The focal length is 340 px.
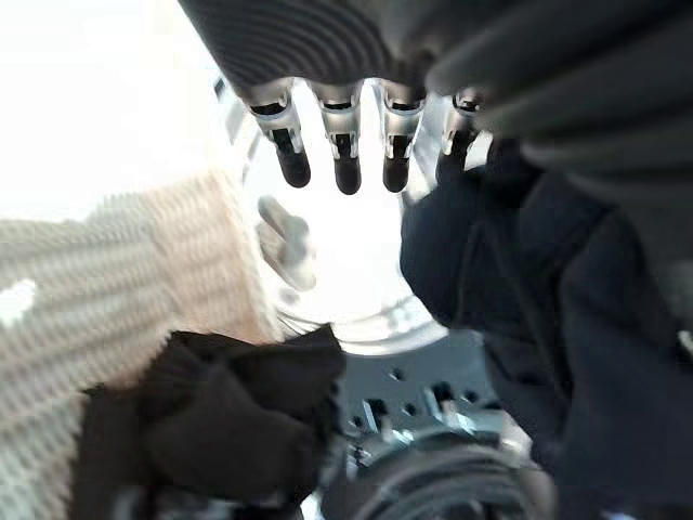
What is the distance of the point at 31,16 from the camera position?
0.19 meters

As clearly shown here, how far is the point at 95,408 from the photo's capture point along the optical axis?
0.599ft

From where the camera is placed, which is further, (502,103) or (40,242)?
(40,242)

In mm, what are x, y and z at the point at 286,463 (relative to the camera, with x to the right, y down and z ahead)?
(-31, 83, 152)

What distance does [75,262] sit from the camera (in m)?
0.19

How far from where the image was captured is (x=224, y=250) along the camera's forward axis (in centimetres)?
24.9

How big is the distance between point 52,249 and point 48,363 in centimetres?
6.1

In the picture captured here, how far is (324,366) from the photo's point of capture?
17.6 cm

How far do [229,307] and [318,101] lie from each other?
0.614 ft

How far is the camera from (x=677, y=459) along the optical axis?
7.2cm

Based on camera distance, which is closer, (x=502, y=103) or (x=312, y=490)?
(x=502, y=103)

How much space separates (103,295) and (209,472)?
0.13 metres

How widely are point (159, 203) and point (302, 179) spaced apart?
0.535 feet

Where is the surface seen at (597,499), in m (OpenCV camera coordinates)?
(0.045, 0.041, 0.062)

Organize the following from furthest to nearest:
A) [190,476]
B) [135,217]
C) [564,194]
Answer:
[135,217] > [190,476] > [564,194]

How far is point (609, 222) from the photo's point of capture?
0.07 metres

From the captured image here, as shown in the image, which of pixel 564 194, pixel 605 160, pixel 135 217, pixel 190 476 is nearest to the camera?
pixel 605 160

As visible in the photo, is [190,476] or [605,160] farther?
[190,476]

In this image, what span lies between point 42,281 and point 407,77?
209 mm

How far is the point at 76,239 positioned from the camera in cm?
19.5

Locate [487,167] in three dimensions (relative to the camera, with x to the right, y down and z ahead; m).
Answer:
(0.037, -0.031, 0.096)

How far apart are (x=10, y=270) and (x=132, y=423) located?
9.6 cm

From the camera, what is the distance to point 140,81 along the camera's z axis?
0.23 m
